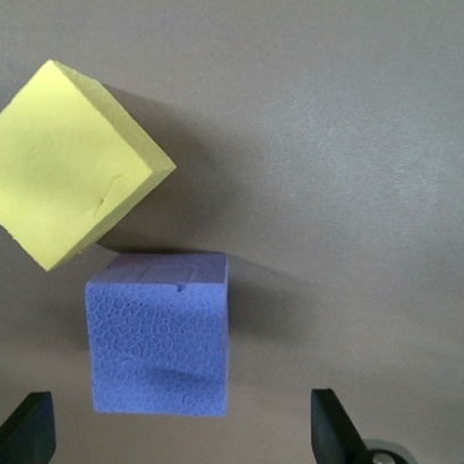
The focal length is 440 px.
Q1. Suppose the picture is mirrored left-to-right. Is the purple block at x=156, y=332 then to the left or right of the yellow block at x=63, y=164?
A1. Left.

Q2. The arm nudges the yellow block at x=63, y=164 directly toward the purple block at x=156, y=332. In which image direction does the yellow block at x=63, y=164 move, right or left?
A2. Right.

